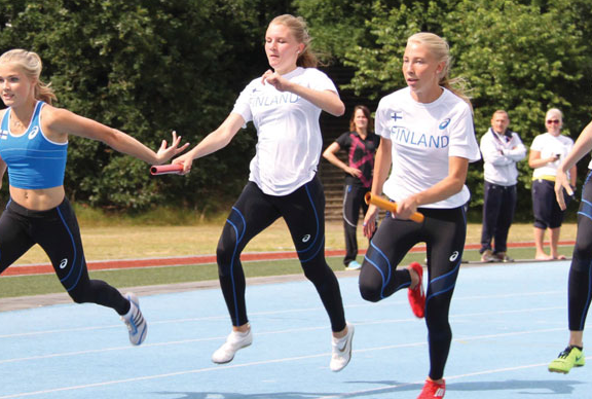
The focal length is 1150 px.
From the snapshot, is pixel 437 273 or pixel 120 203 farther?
pixel 120 203

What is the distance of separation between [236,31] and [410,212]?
30.3m

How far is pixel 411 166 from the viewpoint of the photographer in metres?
6.50

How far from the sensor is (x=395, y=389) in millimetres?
6941

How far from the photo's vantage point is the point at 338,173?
113ft

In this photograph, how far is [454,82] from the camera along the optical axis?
22.2 feet

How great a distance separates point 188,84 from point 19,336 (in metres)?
23.6

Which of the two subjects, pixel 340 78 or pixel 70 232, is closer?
pixel 70 232

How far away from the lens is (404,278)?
6.85 metres

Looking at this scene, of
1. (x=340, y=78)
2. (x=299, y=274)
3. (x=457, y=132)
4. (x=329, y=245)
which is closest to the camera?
(x=457, y=132)

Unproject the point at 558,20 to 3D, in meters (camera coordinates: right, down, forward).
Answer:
(7.71, -5.27, 33.56)

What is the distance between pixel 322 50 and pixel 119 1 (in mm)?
6752

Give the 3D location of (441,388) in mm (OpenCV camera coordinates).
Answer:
(796, 1032, 6280)

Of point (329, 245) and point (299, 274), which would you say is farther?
point (329, 245)

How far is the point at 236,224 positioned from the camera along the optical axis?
279 inches

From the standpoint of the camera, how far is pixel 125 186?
103ft

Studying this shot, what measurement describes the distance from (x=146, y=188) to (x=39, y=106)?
2518cm

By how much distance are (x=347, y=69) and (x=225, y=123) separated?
101 ft

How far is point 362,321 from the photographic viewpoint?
10300 mm

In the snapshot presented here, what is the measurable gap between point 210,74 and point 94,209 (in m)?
5.65

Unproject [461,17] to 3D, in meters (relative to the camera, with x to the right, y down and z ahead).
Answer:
(4.83, -5.28, 33.29)

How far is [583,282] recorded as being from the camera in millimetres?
6914

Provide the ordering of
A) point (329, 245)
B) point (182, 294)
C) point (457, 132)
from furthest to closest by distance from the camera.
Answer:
point (329, 245)
point (182, 294)
point (457, 132)
